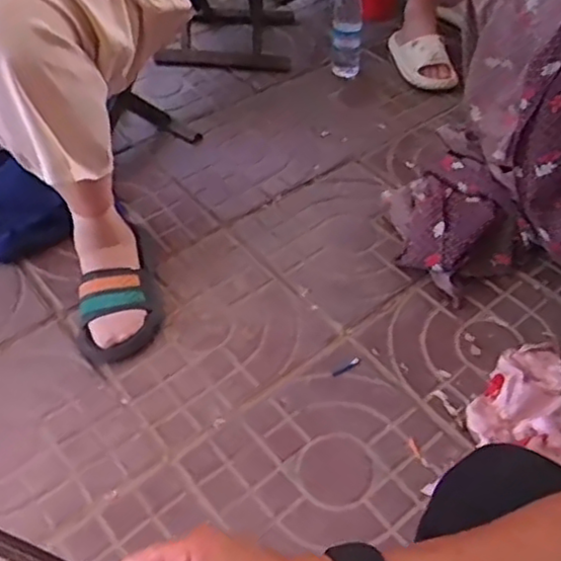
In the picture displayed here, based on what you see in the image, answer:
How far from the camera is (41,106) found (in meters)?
0.791

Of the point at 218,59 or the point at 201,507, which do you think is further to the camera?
the point at 218,59

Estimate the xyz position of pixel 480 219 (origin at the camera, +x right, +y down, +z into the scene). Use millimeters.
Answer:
(313, -96, 1048)

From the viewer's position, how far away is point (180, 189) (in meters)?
1.299

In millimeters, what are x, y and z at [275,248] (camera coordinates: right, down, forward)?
(-8, -57, 1205)

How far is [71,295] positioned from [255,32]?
837 mm

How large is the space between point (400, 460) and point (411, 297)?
0.946 feet

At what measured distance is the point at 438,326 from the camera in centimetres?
103.1

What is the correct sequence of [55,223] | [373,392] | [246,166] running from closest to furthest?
[373,392], [55,223], [246,166]

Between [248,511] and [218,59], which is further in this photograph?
[218,59]

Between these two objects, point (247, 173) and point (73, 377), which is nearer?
point (73, 377)

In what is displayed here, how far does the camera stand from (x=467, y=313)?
104.9 centimetres

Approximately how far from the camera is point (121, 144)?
1428 mm

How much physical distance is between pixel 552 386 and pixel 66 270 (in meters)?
0.775

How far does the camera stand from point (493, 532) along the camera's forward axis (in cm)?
36.6

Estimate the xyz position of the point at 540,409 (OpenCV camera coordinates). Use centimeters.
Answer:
(33.9, 16.9, 88.6)

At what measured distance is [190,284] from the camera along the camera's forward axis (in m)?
1.154

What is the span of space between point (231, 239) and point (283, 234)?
93mm

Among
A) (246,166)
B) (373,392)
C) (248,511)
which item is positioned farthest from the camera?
(246,166)

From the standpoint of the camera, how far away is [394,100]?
4.535 ft

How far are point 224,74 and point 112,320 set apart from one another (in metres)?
0.738

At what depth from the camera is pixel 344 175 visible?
1288 millimetres

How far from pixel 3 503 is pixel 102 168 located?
0.447 metres
